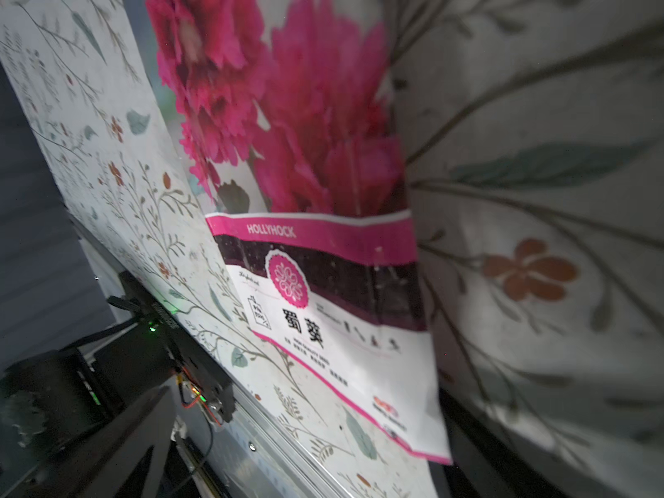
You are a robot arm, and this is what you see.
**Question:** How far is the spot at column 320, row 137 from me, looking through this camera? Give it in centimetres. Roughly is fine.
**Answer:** Around 7 centimetres.

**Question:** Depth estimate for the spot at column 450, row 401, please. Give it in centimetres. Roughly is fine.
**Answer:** The spot at column 450, row 401 sits about 9 centimetres away.

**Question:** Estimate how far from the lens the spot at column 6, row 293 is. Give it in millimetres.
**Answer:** About 376 millimetres from the camera.

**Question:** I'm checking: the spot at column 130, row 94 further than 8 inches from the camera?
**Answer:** no

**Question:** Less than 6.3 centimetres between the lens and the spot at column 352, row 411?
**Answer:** no

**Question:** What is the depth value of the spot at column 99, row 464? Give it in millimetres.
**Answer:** Approximately 58 millimetres.

